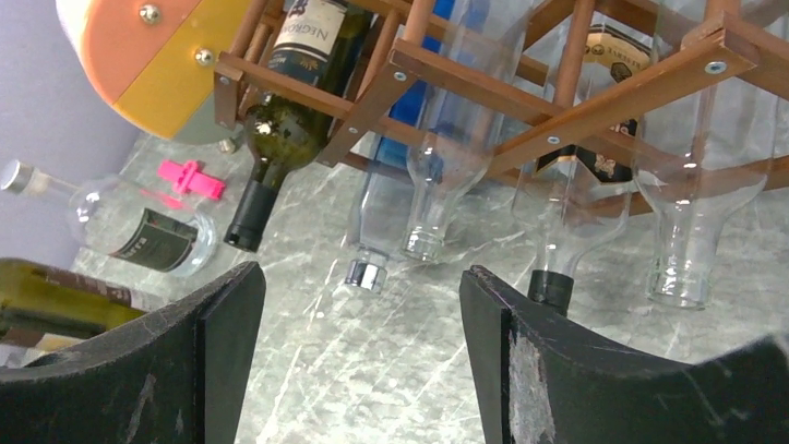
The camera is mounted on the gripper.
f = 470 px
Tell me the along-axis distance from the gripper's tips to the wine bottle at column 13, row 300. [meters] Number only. 0.119
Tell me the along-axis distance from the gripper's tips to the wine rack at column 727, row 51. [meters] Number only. 0.086
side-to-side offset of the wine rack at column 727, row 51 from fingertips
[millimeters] right 142
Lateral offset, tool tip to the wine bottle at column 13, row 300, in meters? left 0.310
